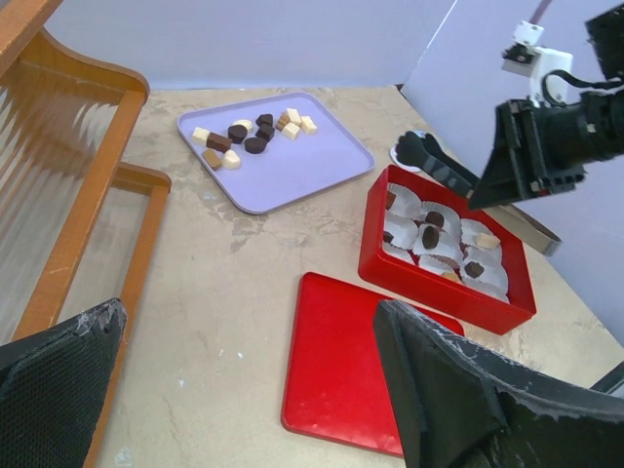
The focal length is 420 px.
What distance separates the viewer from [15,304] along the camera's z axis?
0.399 meters

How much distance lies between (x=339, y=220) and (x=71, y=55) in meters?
0.414

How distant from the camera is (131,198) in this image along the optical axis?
20.89 inches

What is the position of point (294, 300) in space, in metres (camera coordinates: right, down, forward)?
(-0.023, 0.086, 0.536)

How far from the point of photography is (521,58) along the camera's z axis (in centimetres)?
42.8

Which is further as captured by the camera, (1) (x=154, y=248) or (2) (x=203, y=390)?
(1) (x=154, y=248)

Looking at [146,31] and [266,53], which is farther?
[266,53]

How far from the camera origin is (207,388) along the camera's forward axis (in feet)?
1.405

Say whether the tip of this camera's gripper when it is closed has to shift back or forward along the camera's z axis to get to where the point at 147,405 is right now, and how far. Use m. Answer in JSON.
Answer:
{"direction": "forward", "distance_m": 0.249}

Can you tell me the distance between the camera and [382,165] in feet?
2.605

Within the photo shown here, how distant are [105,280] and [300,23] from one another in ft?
1.859

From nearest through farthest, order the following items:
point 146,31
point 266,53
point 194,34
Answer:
point 146,31 → point 194,34 → point 266,53

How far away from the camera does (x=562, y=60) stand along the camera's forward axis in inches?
16.74

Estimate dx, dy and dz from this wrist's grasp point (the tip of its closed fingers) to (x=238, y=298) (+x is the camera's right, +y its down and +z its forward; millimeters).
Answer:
(-72, 53, 360)

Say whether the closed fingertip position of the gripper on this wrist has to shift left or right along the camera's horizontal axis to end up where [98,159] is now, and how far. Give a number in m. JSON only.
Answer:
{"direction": "left", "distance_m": 0.168}

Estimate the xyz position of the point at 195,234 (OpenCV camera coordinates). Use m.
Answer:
(-0.153, 0.001, 0.538)

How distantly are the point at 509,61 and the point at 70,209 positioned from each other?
1.442ft

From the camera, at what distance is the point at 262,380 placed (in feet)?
1.498

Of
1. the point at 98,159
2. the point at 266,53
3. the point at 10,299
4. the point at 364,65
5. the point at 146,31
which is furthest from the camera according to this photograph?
the point at 364,65

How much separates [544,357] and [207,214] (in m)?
0.540

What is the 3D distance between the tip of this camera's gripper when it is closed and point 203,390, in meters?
0.324

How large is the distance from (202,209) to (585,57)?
0.682 m

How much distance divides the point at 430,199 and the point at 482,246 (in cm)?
11.7

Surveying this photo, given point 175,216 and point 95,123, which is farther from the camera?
point 175,216

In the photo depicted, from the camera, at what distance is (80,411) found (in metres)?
0.107

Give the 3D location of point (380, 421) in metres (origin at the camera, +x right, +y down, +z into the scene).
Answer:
(0.077, 0.212, 0.477)

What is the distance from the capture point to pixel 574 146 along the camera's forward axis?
399 millimetres
